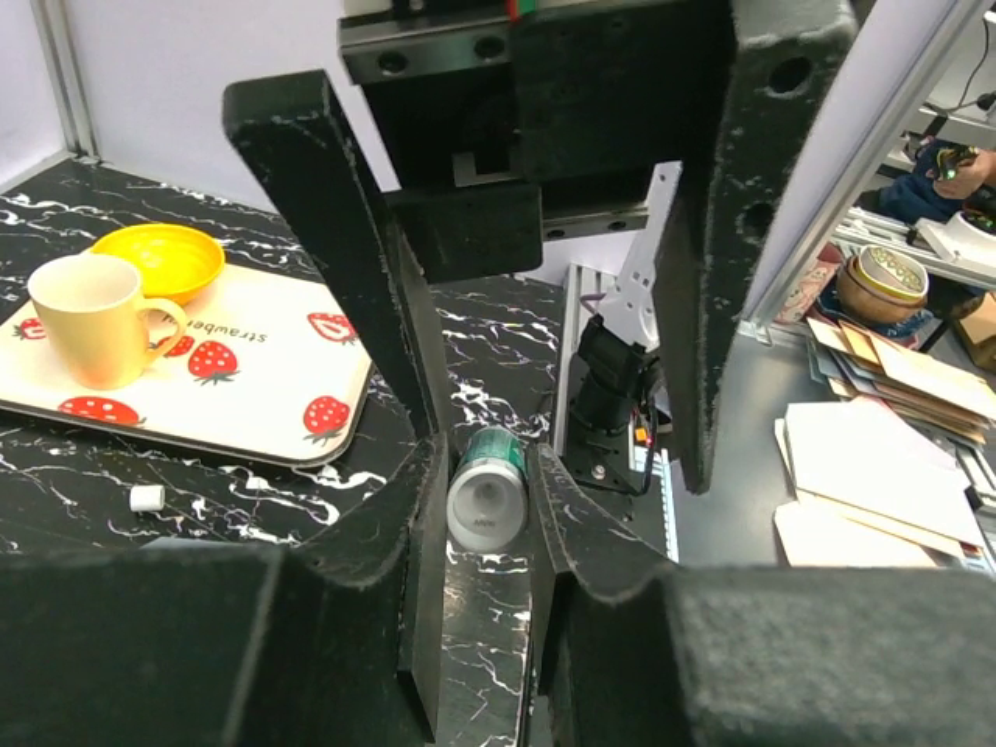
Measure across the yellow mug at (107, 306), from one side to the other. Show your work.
Real size: about 9.3 cm
Edges: (56, 350), (141, 277)
Size in pixels = sqrt((141 - 56)^2 + (350 - 277)^2) = 112 px
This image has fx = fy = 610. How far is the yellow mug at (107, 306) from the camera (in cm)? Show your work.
Depth = focal length * real size / size in pixels = 610 * 9.3 / 112 = 50.7 cm
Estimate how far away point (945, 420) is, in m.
0.79
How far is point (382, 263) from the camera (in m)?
0.14
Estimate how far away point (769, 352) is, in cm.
86.4
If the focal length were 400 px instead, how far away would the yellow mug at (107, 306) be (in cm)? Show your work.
Depth = focal length * real size / size in pixels = 400 * 9.3 / 112 = 33.2 cm
